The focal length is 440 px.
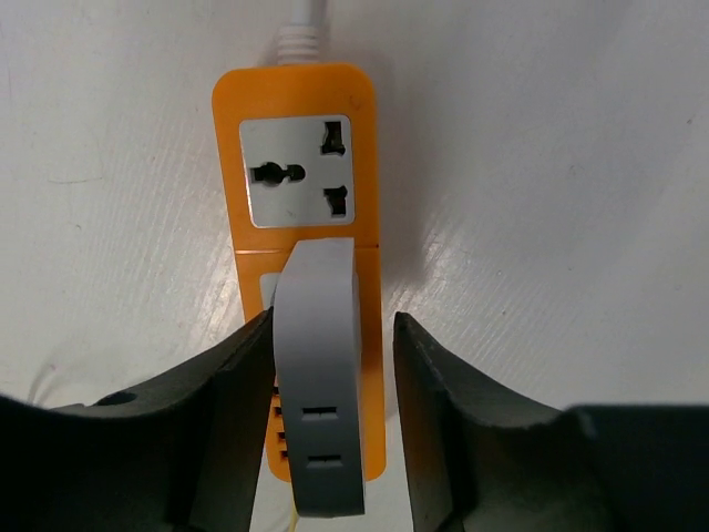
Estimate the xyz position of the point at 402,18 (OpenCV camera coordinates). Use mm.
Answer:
(17, -83, 143)

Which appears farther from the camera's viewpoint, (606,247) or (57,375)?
(57,375)

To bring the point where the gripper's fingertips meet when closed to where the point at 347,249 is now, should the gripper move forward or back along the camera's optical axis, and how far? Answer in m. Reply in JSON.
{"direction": "back", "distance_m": 0.031}

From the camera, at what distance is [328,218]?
13.8 cm

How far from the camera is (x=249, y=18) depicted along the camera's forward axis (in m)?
0.144

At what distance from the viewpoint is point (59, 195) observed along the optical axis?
0.168 m

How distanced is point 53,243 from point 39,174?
2.8cm

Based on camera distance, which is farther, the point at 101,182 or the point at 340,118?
the point at 101,182

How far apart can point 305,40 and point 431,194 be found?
0.069 m

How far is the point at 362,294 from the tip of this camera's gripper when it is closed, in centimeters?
1.4

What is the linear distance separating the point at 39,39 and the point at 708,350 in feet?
0.948

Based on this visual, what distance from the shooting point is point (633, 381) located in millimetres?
193

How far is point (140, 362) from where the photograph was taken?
19.5 centimetres

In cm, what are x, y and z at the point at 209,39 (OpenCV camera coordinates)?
(-4.9, -7.8, 14.7)

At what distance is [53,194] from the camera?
168 mm

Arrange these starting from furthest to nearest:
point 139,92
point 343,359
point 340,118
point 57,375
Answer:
point 57,375 → point 139,92 → point 340,118 → point 343,359

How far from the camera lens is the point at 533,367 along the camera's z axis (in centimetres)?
19.1

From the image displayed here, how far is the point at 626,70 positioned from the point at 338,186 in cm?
10.8

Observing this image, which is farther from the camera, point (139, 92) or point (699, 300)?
point (699, 300)

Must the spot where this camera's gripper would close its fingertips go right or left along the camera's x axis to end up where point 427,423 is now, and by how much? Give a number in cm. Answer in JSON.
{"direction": "right", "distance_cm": 2.0}

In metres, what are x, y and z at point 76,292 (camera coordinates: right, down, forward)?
(-0.117, 0.010, 0.183)

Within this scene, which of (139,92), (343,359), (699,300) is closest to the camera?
(343,359)

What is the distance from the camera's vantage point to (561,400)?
0.197 metres

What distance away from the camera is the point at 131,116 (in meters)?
0.156

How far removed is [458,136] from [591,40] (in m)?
0.053

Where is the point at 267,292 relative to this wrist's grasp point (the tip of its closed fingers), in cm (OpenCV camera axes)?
(-2.3, -1.0, -0.1)

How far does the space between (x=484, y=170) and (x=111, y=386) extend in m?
0.190
